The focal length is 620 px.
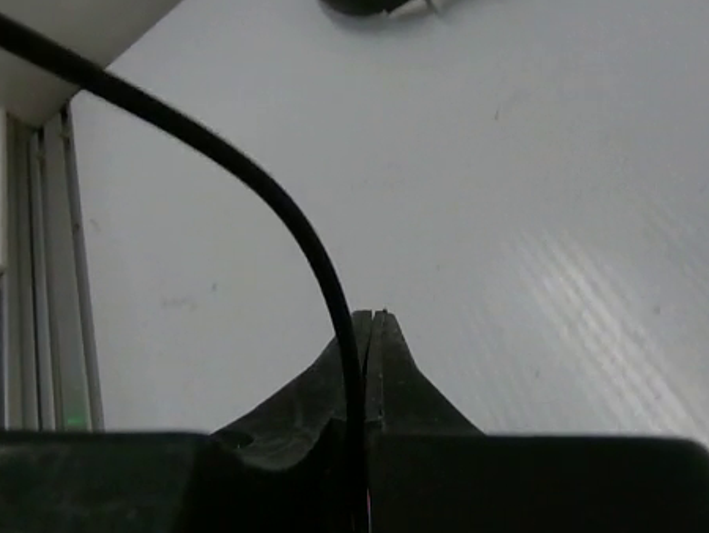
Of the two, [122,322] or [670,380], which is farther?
[122,322]

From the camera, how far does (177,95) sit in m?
0.434

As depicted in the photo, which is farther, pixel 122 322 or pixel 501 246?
pixel 122 322

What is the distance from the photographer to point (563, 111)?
26.3 centimetres

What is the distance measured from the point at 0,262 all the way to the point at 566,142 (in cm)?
39.8

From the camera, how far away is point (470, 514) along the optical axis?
1.23 inches

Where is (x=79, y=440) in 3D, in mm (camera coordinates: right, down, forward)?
(-15, 10, 36)

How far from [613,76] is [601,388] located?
13.5cm

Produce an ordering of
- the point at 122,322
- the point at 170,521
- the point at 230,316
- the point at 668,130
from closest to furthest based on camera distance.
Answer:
the point at 170,521 < the point at 668,130 < the point at 230,316 < the point at 122,322

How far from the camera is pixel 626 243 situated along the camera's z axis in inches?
8.92

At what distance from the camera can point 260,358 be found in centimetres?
30.0

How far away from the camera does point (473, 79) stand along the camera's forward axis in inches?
11.70

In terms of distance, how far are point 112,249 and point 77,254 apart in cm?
7.5

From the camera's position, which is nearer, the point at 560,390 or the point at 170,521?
the point at 170,521

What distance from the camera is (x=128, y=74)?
19.08 inches

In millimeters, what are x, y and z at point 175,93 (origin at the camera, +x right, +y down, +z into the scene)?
(-124, -121, 436)

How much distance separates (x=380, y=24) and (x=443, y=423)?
31.1 centimetres

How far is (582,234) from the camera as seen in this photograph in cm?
23.7

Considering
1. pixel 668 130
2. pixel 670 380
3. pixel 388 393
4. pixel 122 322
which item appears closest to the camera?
pixel 388 393

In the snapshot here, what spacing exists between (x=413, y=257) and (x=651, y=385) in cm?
11.3

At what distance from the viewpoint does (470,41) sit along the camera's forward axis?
0.308 meters

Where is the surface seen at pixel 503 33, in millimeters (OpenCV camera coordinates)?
(74, -115, 298)

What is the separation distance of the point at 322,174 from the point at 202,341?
0.106m
